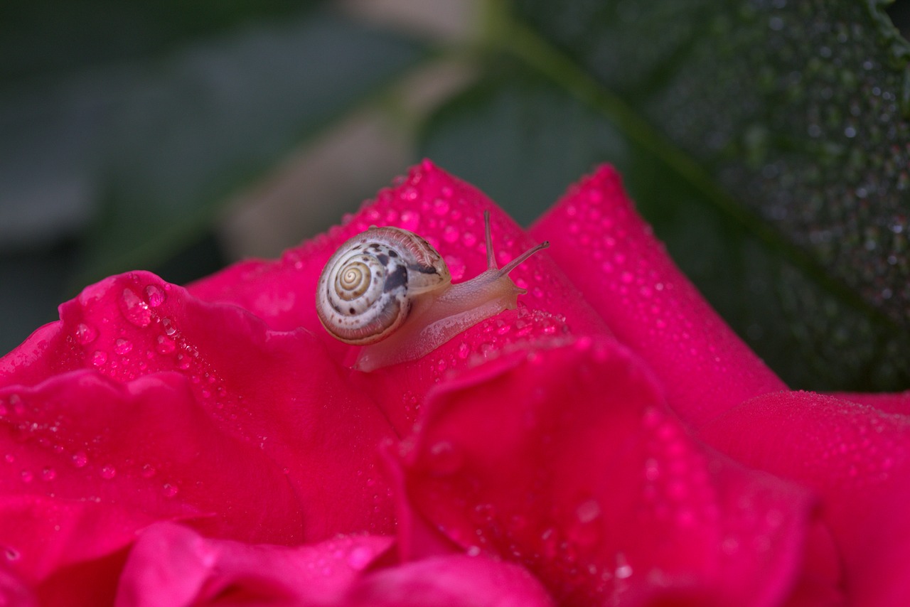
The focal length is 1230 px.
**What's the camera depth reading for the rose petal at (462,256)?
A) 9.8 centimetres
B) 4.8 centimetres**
A

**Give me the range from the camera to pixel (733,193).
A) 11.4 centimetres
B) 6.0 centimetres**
A

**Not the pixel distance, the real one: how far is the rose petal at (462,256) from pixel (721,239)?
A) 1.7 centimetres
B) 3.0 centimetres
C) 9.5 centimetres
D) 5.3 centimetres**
B

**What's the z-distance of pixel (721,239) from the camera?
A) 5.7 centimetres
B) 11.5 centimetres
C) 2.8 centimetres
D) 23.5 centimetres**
B

